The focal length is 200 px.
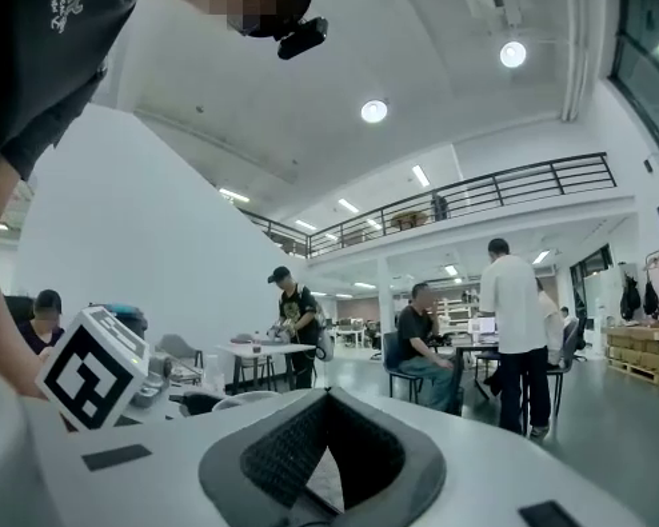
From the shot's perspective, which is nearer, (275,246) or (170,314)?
(170,314)

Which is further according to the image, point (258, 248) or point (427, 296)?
point (258, 248)

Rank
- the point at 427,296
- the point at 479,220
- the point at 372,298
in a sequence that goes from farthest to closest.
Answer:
the point at 372,298 → the point at 479,220 → the point at 427,296

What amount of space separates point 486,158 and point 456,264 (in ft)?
8.84

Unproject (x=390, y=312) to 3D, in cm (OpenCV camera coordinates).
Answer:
(125.8, 100.2, 396.6)

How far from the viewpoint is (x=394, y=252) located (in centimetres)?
427.3

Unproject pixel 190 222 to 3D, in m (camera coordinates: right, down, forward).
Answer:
(-1.807, -0.581, 2.327)

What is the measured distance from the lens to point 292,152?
5855 millimetres

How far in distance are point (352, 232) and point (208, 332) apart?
4298 mm

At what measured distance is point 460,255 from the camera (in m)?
4.29

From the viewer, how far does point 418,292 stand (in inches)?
74.75

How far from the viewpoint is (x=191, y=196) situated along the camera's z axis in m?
2.40

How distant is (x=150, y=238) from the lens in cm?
187.6

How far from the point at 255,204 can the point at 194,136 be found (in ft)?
11.95

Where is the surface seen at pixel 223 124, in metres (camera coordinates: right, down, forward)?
(-2.820, -3.843, 4.643)

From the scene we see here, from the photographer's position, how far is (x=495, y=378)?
1.48 m

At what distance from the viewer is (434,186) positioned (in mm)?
6495

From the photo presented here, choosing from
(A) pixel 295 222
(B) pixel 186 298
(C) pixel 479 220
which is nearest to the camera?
(B) pixel 186 298

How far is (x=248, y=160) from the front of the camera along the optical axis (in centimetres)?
586.0

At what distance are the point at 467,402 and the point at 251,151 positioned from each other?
748.0 centimetres

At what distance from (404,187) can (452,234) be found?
12.717ft

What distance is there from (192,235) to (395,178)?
6.13 m
